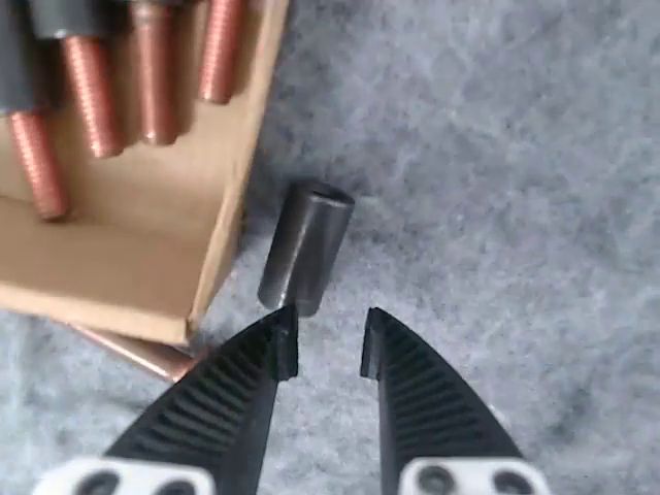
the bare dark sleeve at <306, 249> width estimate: 1.8 centimeters.
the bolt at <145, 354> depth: 14.4 centimeters.
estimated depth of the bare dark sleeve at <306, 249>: 12.8 centimeters.
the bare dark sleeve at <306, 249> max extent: 3.6 centimeters.
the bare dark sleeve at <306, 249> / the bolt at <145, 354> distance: 6.2 centimeters.
